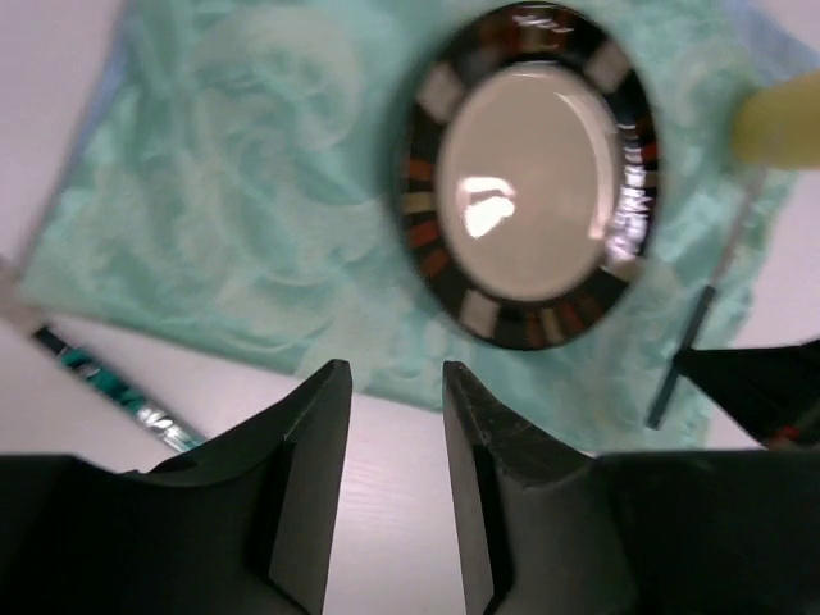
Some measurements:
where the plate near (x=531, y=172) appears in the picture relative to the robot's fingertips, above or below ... above
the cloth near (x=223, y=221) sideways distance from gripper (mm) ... left by 94
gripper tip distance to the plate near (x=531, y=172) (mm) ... 240
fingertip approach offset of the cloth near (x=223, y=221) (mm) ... 124
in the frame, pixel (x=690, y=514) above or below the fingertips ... below
